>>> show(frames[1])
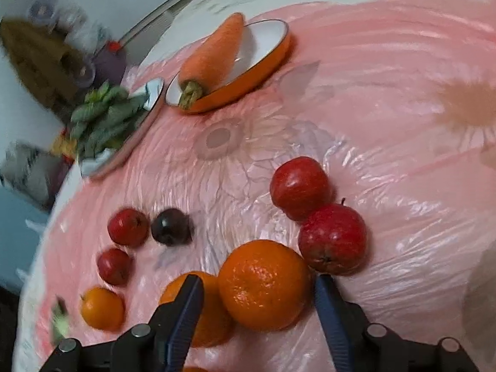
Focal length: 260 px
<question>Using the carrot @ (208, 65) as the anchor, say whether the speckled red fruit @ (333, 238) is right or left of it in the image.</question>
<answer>right</answer>
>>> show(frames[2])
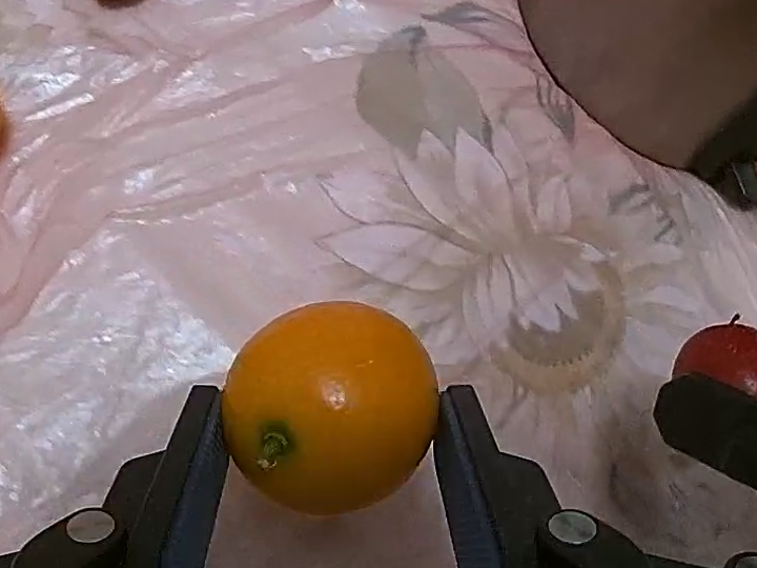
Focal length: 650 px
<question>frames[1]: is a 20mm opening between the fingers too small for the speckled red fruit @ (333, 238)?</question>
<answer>yep</answer>
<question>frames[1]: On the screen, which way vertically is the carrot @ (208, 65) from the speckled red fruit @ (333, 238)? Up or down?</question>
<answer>up</answer>
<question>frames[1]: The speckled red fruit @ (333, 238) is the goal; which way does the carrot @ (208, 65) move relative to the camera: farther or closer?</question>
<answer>closer</answer>
